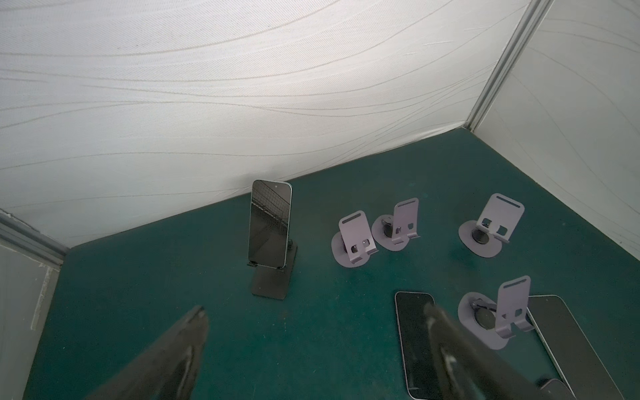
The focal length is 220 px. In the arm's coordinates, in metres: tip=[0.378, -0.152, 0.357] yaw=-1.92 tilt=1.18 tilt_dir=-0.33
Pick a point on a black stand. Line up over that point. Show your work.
Black stand: pixel (270, 283)
Going straight down, the gripper lands at: (319, 379)
Error right in the picture ≈ -0.094 m
Error up in the picture ≈ 0.142 m
Picture right, in the arm's axes = (cos(yaw), sin(yaw)) = (cos(-1.92), sin(-1.92)) = (-0.342, -0.940)
Picture up, in the arm's axes = (-sin(yaw), cos(yaw)) = (0.940, -0.342)
Move = error right · picture right + error up · picture up = -0.094 · (-0.342, -0.940) + 0.142 · (0.940, -0.342) = (0.166, 0.040) m
Goal = tip + move = (0.378, -0.152) + (0.166, 0.040) = (0.544, -0.112) m
Length of the move = √(0.166² + 0.040²) = 0.171 m
Lined up before moving (within 0.02 m)? 0.171 ≥ 0.02, so no
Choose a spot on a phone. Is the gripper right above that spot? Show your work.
Phone: pixel (269, 225)
Going straight down, the gripper lands at: (319, 379)
Error right in the picture ≈ -0.083 m
Error up in the picture ≈ 0.194 m
Picture right, in the arm's axes = (cos(yaw), sin(yaw)) = (cos(-1.92), sin(-1.92)) = (-0.342, -0.940)
Picture up, in the arm's axes = (-sin(yaw), cos(yaw)) = (0.940, -0.342)
Move = error right · picture right + error up · picture up = -0.083 · (-0.342, -0.940) + 0.194 · (0.940, -0.342) = (0.211, 0.012) m
Goal = tip + move = (0.378, -0.152) + (0.211, 0.012) = (0.589, -0.140) m
Length of the move = √(0.211² + 0.012²) = 0.211 m
Lined up (within 0.02 m)? 0.211 ≥ 0.02, so no
